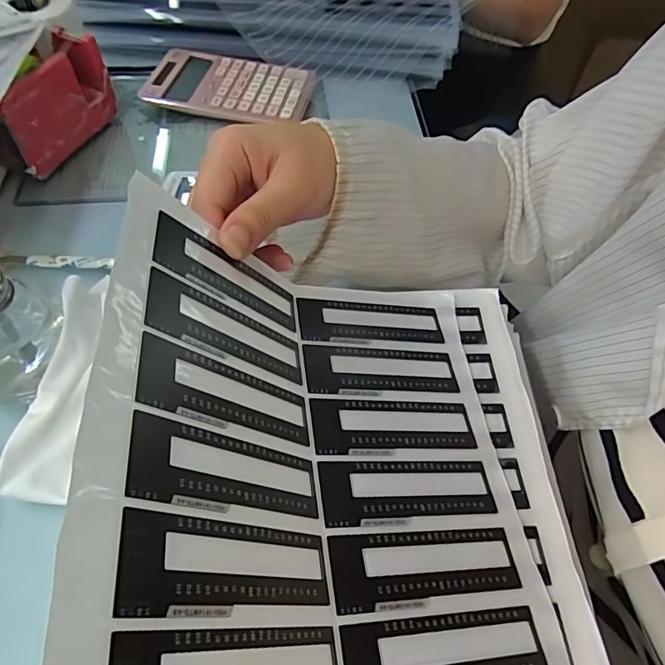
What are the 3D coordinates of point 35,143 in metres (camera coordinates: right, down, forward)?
(-0.269, -0.170, 0.427)

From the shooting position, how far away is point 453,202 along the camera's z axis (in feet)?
1.134

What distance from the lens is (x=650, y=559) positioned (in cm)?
26.2

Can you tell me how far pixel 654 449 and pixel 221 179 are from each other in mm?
270

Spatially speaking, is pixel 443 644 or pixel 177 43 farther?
pixel 177 43

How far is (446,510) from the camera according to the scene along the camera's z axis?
0.224 meters

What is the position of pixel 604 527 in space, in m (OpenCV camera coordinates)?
(0.161, 0.116, 0.293)

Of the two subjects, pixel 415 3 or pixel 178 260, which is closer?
pixel 178 260

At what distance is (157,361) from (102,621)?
85 millimetres

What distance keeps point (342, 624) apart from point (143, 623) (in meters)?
0.082

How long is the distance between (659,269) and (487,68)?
1.098m

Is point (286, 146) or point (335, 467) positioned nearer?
point (335, 467)

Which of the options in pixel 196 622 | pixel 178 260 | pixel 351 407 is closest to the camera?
pixel 196 622

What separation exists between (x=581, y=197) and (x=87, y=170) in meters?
0.429

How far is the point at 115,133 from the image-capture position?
510mm

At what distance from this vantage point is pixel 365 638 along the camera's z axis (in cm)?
18.0

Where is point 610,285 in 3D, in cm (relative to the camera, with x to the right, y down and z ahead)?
(16.4, -2.7, 29.7)

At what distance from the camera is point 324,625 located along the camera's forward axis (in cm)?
17.5

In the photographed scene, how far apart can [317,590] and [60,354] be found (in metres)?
0.234

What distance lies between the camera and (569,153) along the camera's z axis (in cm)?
31.2

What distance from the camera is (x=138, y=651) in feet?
0.404

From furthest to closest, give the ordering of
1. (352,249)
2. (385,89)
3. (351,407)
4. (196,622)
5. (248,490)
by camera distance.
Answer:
(385,89)
(352,249)
(351,407)
(248,490)
(196,622)

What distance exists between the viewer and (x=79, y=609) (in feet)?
0.385
